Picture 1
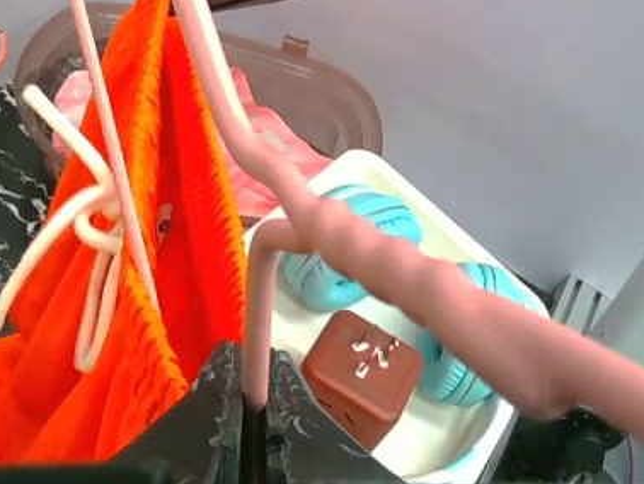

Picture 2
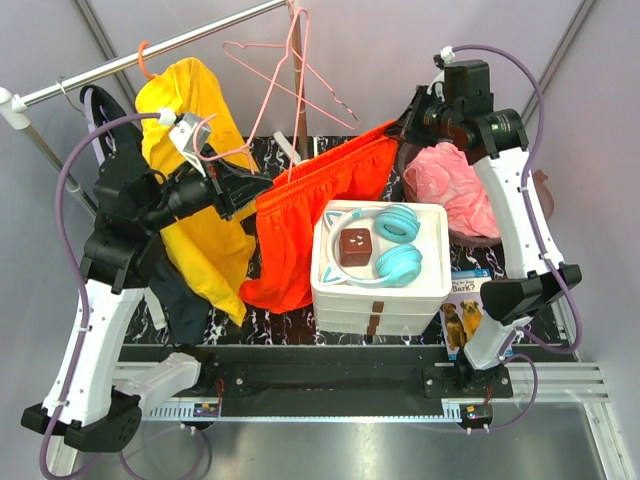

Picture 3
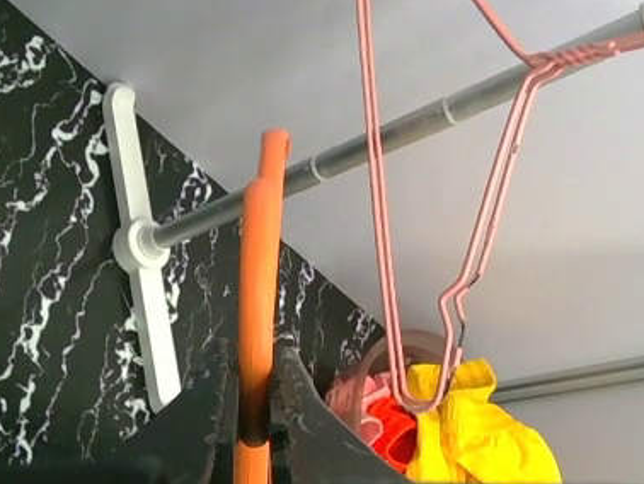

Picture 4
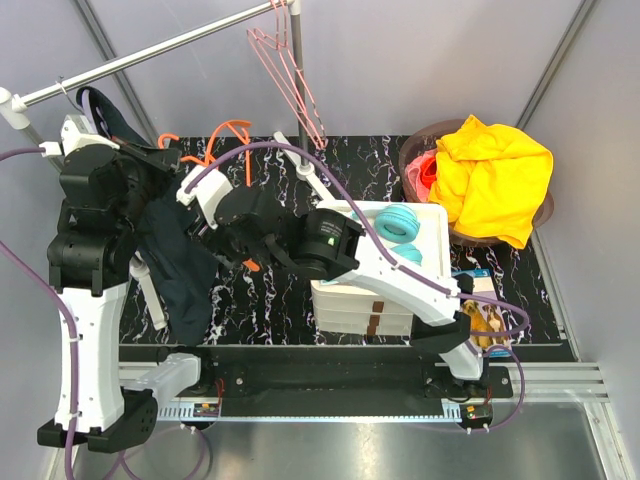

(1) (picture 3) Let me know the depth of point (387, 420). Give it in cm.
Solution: It's about 80.9 cm away.
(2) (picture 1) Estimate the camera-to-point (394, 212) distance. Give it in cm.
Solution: That's 41.0 cm.
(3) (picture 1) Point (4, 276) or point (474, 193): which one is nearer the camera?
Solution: Point (4, 276) is nearer the lens.
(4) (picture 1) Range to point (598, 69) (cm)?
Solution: I'd estimate 78.0 cm.
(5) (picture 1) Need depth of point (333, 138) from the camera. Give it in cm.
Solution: Maybe 90.6 cm.
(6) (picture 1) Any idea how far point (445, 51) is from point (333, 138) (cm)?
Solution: Around 17.8 cm, point to point.
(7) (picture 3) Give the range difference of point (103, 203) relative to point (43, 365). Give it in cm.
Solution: 11.4 cm more distance.
